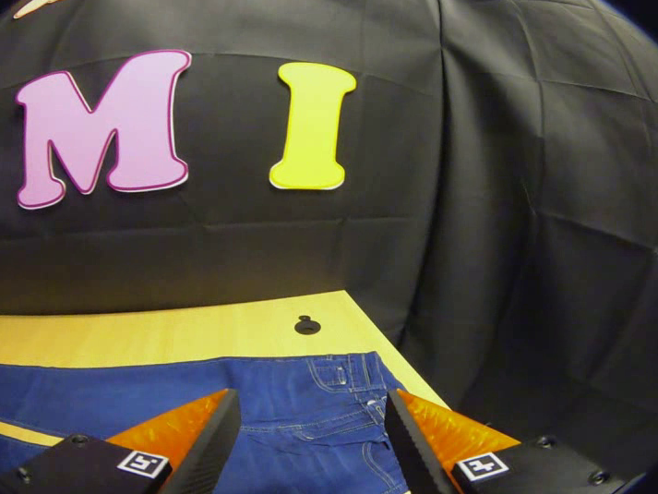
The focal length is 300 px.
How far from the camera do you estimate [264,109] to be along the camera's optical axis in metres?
0.491

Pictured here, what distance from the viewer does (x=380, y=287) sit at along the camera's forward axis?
2.625ft

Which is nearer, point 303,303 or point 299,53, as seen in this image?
point 299,53

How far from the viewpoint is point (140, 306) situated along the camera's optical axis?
51.7 centimetres

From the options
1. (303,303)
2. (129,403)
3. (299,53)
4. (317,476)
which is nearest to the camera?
(317,476)

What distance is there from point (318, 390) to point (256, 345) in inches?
6.43

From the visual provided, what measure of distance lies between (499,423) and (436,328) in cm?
42.3

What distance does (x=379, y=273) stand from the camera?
77.7cm

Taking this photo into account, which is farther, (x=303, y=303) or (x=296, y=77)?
(x=303, y=303)

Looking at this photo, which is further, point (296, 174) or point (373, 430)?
point (296, 174)

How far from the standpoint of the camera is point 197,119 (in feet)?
1.438

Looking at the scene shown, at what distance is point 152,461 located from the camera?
0.173ft

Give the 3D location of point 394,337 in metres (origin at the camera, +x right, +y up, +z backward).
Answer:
(0.214, -0.324, -0.890)

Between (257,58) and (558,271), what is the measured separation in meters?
0.821

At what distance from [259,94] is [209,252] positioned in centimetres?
36.1

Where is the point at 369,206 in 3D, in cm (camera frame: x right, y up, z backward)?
(9.5, 10.8, -68.1)

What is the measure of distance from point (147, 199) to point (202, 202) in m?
0.104

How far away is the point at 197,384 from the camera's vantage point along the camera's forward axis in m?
0.361

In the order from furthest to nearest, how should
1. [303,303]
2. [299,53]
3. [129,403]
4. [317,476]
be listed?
[303,303] > [299,53] > [129,403] > [317,476]

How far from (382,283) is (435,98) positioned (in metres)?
0.619

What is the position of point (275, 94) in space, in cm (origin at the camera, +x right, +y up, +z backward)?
(-9.6, 33.3, -49.2)

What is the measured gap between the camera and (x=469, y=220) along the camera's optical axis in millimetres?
719

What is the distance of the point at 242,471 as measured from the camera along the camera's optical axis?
0.721ft
